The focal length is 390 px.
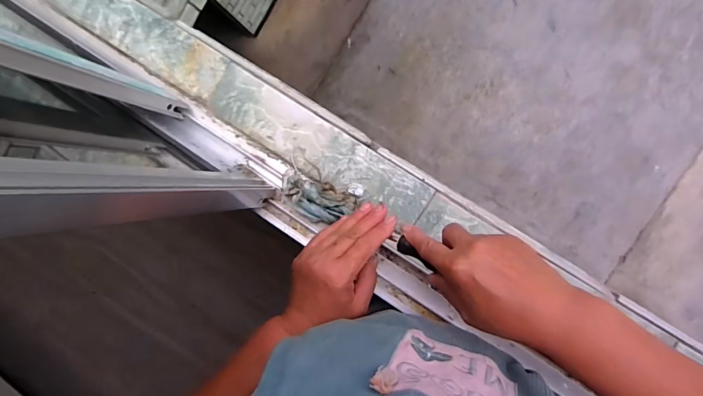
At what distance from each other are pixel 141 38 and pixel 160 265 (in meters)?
1.101

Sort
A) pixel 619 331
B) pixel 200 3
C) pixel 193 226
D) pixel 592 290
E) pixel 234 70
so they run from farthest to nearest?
1. pixel 200 3
2. pixel 193 226
3. pixel 234 70
4. pixel 592 290
5. pixel 619 331

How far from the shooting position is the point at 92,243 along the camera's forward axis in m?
1.428

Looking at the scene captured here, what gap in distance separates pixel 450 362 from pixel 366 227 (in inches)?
5.92

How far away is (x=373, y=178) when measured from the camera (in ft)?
1.522

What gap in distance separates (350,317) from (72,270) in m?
1.498

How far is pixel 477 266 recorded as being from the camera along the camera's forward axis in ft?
1.034

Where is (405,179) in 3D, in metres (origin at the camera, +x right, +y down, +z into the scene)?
(0.062, -0.022, 0.456)

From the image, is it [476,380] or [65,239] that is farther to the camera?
[65,239]

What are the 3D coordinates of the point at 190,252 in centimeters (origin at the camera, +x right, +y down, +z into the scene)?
(-56.2, 19.0, 137.2)

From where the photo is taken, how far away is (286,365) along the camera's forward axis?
0.938 ft

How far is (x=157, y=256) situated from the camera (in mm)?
1411

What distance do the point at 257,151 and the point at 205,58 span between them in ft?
0.455

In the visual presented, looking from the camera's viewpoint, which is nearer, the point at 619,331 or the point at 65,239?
the point at 619,331

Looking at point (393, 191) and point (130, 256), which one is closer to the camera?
point (393, 191)

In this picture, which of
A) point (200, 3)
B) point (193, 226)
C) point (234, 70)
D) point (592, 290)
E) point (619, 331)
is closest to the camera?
point (619, 331)

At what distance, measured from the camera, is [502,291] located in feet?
1.000

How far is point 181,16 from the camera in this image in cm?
167.4

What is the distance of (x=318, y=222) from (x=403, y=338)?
0.605 ft

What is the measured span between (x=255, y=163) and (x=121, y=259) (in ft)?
4.009

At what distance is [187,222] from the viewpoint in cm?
133.2

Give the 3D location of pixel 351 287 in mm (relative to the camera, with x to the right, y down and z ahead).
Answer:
(0, 88, 385)

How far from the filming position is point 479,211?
1.474 ft
